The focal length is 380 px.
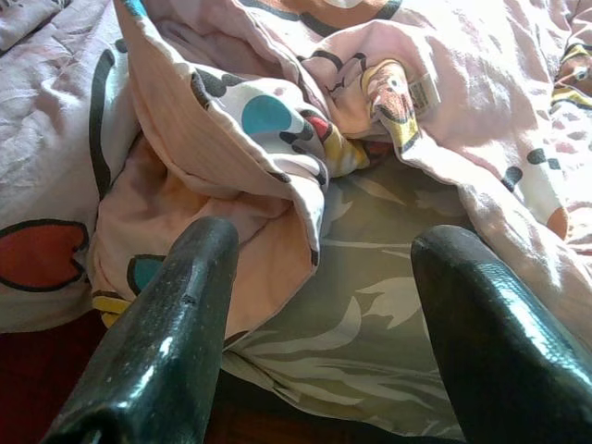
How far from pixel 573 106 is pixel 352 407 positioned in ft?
1.054

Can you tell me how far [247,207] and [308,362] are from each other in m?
0.147

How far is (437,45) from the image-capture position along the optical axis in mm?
239

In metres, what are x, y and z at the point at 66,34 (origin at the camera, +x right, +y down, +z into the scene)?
(-0.171, -0.140, 0.274)

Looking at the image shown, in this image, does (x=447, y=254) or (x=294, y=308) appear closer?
(x=447, y=254)

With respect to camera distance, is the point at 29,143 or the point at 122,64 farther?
the point at 122,64

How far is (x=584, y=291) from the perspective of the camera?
21.0 centimetres

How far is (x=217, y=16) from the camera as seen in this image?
0.753ft

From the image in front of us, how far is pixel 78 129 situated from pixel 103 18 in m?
0.100

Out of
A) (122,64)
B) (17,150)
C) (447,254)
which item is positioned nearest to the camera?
(447,254)

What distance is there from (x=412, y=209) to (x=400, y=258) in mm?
38

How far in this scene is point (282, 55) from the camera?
0.237 m

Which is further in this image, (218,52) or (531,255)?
(218,52)

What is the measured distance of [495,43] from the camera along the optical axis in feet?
0.990

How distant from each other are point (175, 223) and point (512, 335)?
19.9 cm

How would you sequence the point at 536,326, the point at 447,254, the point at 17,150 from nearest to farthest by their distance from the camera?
the point at 536,326, the point at 447,254, the point at 17,150

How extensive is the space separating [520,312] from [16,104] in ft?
0.980

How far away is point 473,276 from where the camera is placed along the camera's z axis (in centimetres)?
7.2

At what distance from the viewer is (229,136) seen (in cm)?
17.3

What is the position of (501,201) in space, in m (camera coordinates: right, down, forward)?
(0.123, -0.012, 0.218)

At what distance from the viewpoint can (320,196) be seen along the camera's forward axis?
0.213m

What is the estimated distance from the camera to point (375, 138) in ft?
0.831

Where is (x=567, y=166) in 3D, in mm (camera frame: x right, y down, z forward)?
(199, -40, 265)
